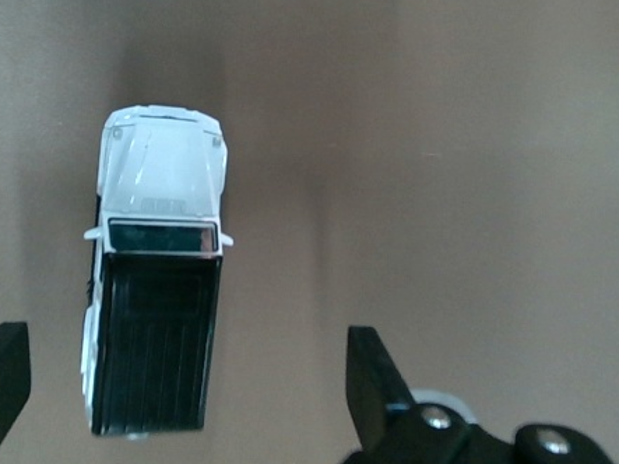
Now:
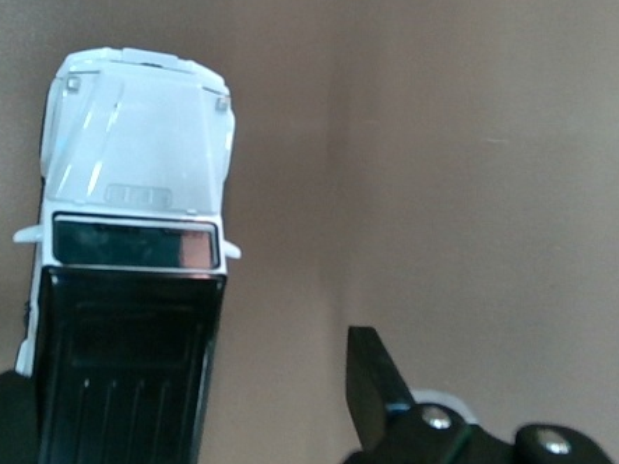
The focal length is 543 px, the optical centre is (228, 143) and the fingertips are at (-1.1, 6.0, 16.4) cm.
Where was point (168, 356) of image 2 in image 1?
[186, 309]
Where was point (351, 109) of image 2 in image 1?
[317, 134]
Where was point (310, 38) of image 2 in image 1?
[284, 86]
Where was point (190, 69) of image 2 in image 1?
[195, 117]
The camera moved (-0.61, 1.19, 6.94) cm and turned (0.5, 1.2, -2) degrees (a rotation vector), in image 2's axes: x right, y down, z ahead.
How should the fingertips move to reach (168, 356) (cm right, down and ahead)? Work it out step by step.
Same point in image 1: (186, 309)
Lens distortion: small
Corrected for the turn = (186, 309) rotated by (-0.5, -1.2, 2) degrees = (169, 313)
Shift in y = 313 - 356 = -43 px
Pixels from centre = 313 - 143 = 170 px
Depth = (focal length * move down - pixels from centre * move ahead) / shift = (543 * 1.19 - 170 * 6.94) / (-43) = (646.17 - 1179.8) / (-43) = -533.63 / (-43) = 12.4 cm
Right of the camera = (x - centre x) * depth / focal length = (168 - 228) * 12.4 / 543 = -1.4 cm
Down from the camera = (y - centre y) * depth / focal length = (356 - 143) * 12.4 / 543 = 4.9 cm
From the fingertips = (right, down, depth) - fingertips = (-1.4, 4.9, 12.4) - (-1.1, 6.0, 16.4) = (-0.3, -1.1, -4.0) cm
Would the fingertips close on that exact spot? maybe
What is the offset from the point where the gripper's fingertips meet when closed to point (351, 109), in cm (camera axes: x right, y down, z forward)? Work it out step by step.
Same point in image 1: (317, 134)
Lens distortion: small
Corrected for the turn = (317, 134) rotated by (-0.5, -1.2, 2) degrees = (306, 142)
Shift in x = 306 - 351 = -45 px
Pixels from centre = 306 - 228 = 78 px
Depth = (focal length * move right - pixels from centre * move ahead) / shift = (543 * (-0.61) - 78 * 6.94) / (-45) = (-331.23 - 541.32) / (-45) = -872.55 / (-45) = 19.4 cm
Right of the camera = (x - centre x) * depth / focal length = (351 - 228) * 19.4 / 543 = 4.4 cm
Down from the camera = (y - centre y) * depth / focal length = (109 - 143) * 19.4 / 543 = -1.2 cm
From the fingertips = (right, down, depth) - fingertips = (4.4, -1.2, 19.4) - (-1.1, 6.0, 16.4) = (5.5, -7.2, 3.0) cm
Would the fingertips close on that exact spot? no
